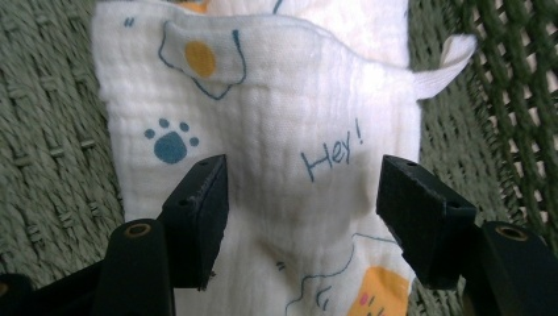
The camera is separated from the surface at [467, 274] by 3 in.
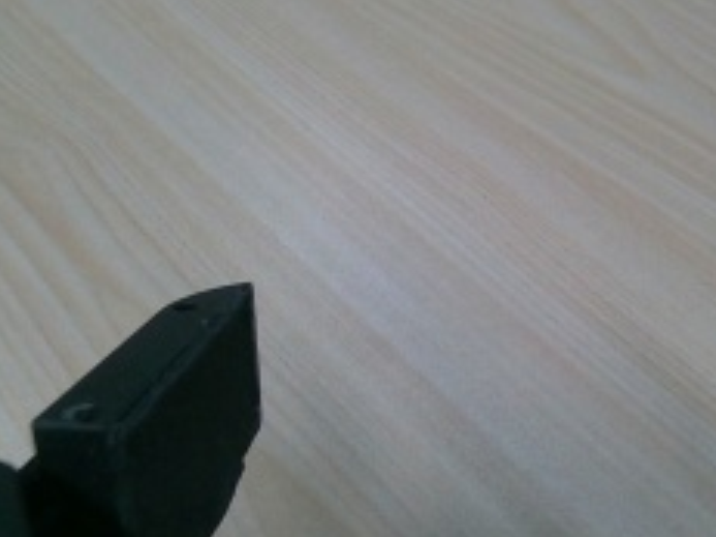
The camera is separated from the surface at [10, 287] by 7 in.
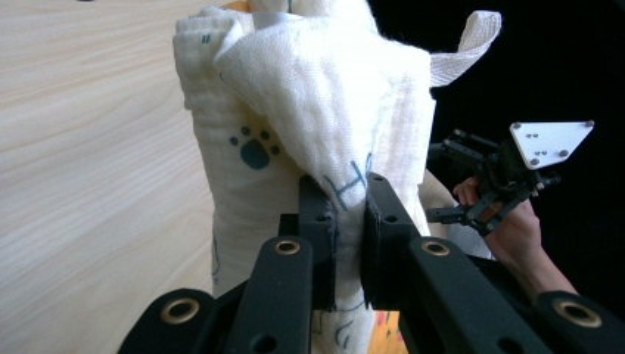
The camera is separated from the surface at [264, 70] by 3 in.
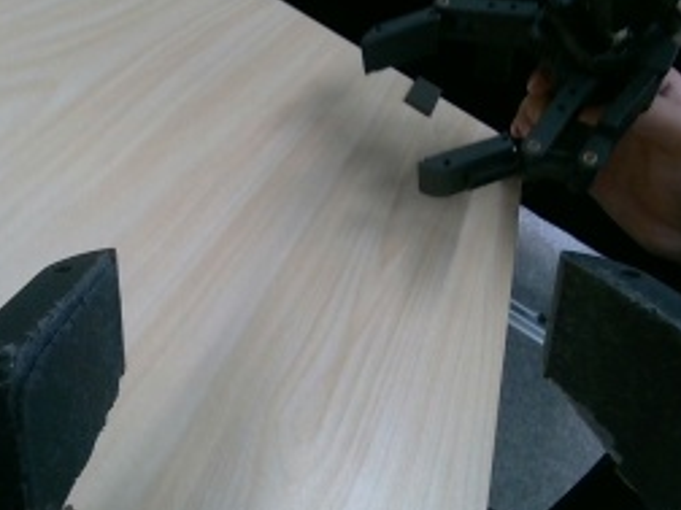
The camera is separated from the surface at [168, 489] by 6 in.
